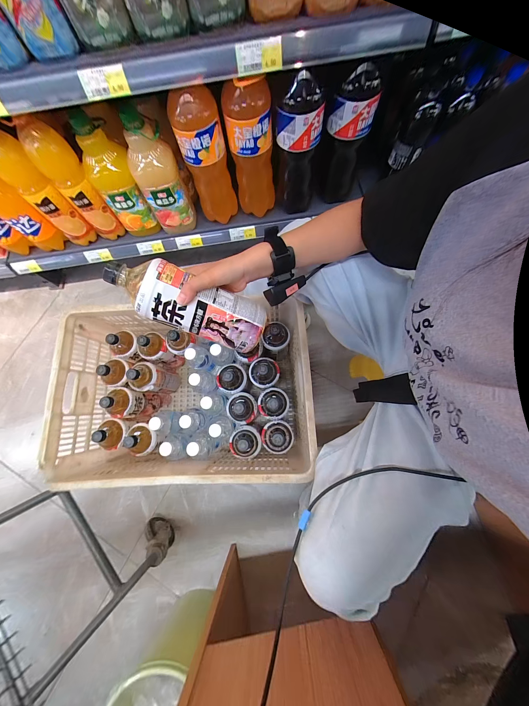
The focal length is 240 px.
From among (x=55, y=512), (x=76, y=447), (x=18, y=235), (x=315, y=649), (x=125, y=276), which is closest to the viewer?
(x=125, y=276)

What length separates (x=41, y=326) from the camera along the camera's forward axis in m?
0.923

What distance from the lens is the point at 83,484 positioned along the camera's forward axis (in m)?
0.497

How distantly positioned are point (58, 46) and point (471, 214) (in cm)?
70.7

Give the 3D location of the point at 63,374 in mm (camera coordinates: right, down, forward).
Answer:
(-488, 53, 575)

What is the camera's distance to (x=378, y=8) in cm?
39.4

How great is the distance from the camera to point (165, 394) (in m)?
0.832

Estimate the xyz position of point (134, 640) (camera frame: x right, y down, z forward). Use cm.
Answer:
(-38.3, 84.5, 69.8)

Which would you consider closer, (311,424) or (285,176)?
(311,424)

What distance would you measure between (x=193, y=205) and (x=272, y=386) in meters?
0.639

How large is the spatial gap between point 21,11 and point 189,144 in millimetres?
279

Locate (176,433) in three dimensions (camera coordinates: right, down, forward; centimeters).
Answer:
(-24.8, 22.7, 66.9)

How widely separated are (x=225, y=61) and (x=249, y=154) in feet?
0.518

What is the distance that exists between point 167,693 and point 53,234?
3.919ft

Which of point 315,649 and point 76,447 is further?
point 76,447

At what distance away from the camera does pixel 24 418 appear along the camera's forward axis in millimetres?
880

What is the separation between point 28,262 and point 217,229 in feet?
2.136

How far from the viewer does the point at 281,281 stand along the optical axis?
383 millimetres

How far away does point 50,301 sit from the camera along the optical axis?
3.128 ft

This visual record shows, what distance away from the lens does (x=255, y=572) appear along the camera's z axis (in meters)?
0.725

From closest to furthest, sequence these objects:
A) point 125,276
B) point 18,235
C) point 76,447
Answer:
point 125,276 → point 76,447 → point 18,235

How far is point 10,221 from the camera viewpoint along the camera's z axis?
0.678 m

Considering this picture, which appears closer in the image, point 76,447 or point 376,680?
point 376,680
